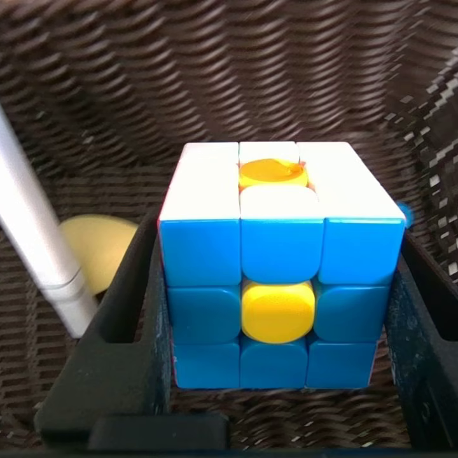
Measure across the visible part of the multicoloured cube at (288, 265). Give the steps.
Real size ≈ 6.1 cm
Edge pixels: (163, 265), (395, 265)
Size in the image = 395 - 163 = 232 px
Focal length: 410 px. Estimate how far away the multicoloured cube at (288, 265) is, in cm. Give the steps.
Depth = focal length * real size / size in the image = 410 * 6.1 / 232 = 10.8 cm
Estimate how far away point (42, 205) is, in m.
0.153
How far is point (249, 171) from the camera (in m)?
0.126
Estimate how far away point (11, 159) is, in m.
0.140
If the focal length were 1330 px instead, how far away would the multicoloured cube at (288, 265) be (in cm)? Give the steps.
Depth = focal length * real size / size in the image = 1330 * 6.1 / 232 = 35.0 cm
